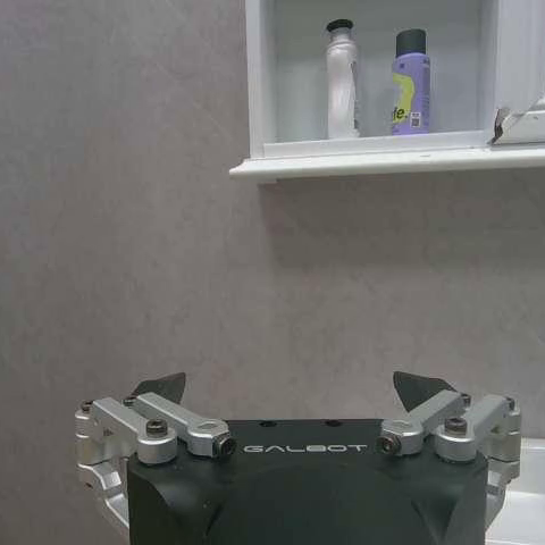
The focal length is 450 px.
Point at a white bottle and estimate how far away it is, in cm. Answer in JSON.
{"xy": [342, 53], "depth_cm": 53.9}
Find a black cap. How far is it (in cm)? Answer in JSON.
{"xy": [410, 40], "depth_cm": 51.0}
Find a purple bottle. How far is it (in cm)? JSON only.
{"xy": [410, 68], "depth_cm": 50.6}
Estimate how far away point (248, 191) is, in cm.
65.3
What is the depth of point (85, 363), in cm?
76.3
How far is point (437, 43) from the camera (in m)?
0.57
